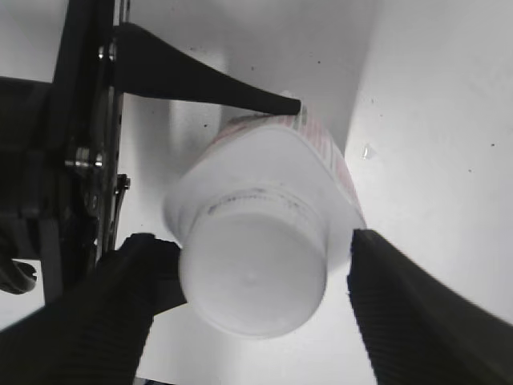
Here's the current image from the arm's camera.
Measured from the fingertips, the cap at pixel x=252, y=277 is 0.016 m away.
